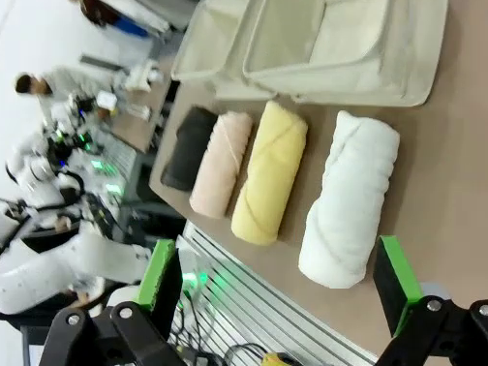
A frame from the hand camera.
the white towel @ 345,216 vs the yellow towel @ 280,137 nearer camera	The white towel.
